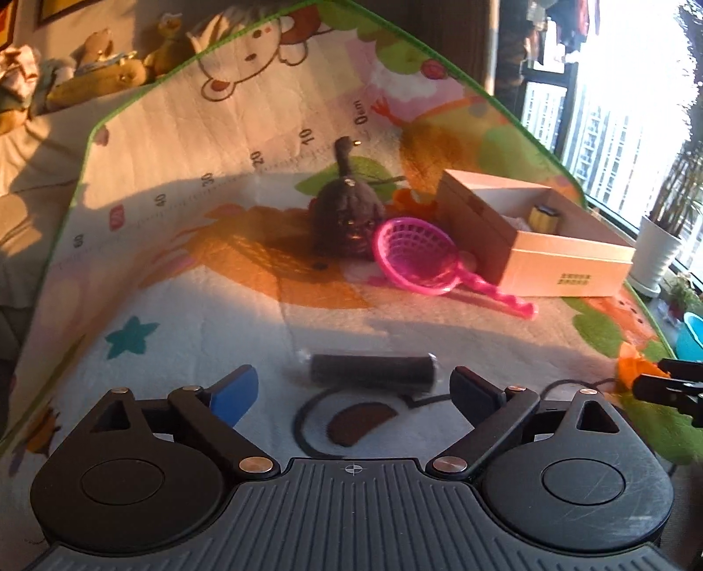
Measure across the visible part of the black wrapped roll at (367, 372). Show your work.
Physical size ~ 9.1 cm
Edges: (293, 370), (436, 374)
Size in the image = sqrt((436 - 293)**2 + (374 - 370)**2) = 143 px
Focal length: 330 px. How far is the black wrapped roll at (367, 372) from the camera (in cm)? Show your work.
Depth = focal length * physical size / size in the image = 330 * 9.1 / 143 = 21.0 cm
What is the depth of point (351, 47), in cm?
46.7
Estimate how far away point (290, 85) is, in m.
0.503
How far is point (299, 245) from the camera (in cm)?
33.4
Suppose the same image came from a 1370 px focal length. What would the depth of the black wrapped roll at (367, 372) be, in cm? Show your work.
Depth = focal length * physical size / size in the image = 1370 * 9.1 / 143 = 87.2 cm
